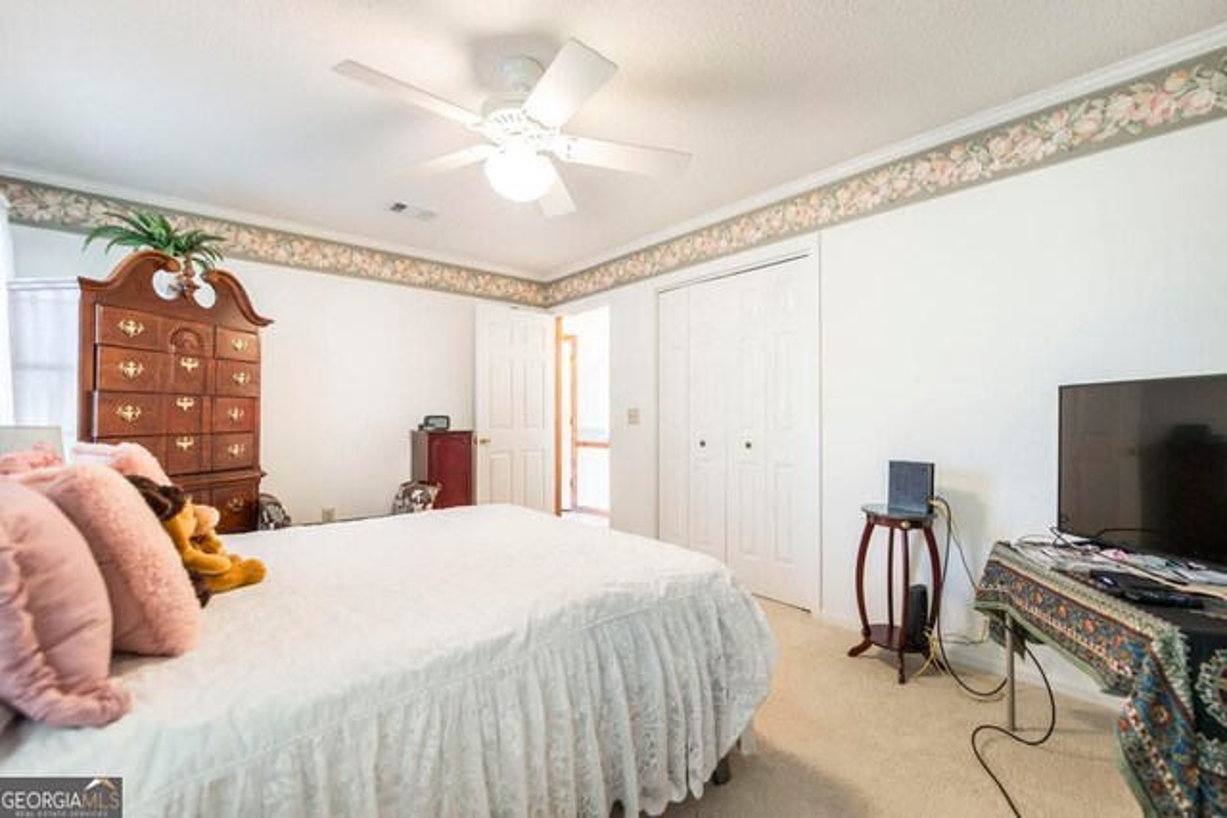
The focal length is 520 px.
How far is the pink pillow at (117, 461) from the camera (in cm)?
141.0
